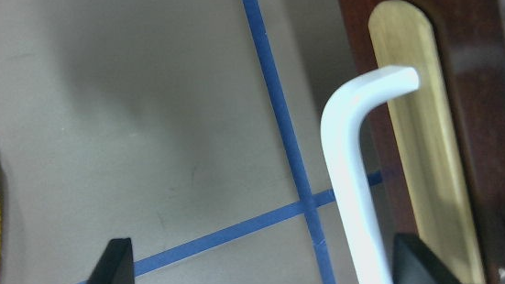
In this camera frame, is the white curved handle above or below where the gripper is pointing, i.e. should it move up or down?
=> up
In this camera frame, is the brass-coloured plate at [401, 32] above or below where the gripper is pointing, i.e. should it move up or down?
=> up
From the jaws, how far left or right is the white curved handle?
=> right by 0.036m
